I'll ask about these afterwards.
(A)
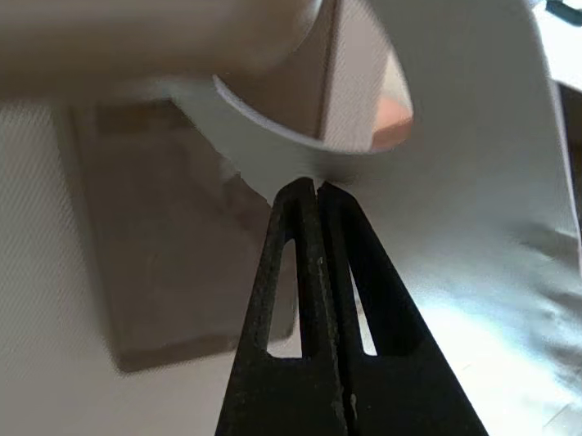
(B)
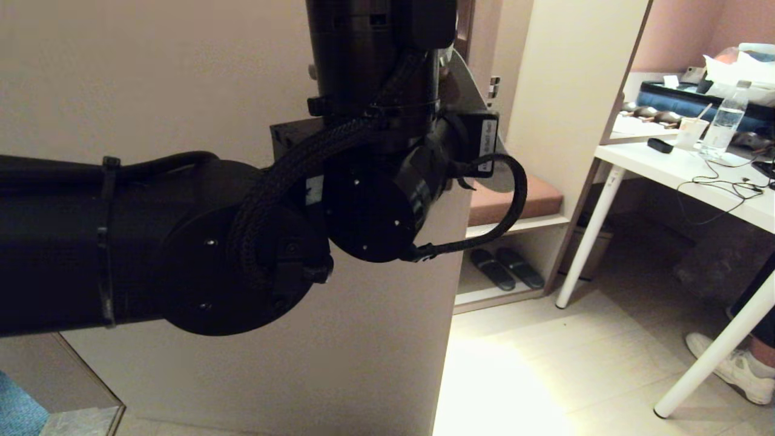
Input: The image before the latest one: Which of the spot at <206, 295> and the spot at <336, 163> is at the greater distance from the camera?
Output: Comparing the spot at <206, 295> with the spot at <336, 163>, the object at greater depth is the spot at <206, 295>.
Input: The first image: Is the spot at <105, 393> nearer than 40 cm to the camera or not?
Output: Yes
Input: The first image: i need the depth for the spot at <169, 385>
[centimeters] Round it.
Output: The scene depth at the spot at <169, 385> is 26 cm.
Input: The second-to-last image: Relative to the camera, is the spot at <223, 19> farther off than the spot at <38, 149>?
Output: No
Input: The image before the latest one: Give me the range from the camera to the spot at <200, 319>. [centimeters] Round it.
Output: The spot at <200, 319> sits 23 cm from the camera.
